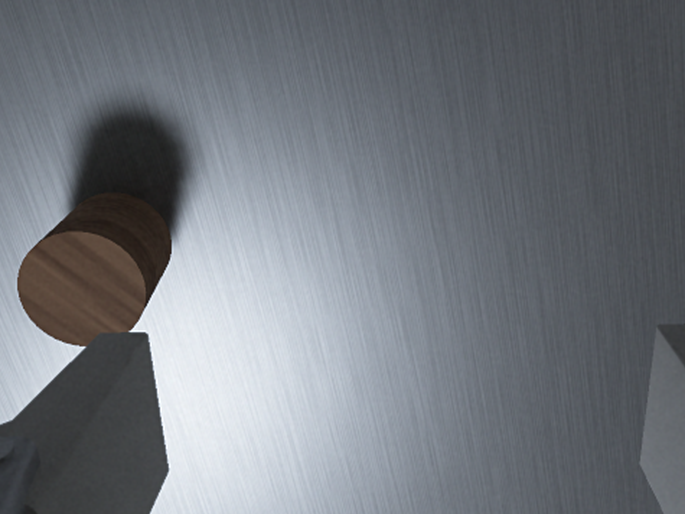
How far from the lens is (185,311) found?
0.236 metres

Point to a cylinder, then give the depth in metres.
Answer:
(95, 269), 0.192 metres

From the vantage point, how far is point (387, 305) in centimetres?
23.8

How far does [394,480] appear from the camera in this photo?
0.848 feet

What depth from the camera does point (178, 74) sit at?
214 mm

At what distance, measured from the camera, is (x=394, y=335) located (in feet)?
0.791

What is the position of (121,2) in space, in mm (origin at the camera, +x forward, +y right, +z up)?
(208, -56, 65)

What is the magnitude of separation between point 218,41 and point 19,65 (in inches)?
2.04

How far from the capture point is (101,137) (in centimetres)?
21.9

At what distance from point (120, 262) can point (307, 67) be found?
0.072 metres

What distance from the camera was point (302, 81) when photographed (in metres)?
0.216

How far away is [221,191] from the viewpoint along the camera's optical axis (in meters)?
0.225

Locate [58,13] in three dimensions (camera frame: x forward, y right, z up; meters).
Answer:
(0.209, -0.073, 0.062)
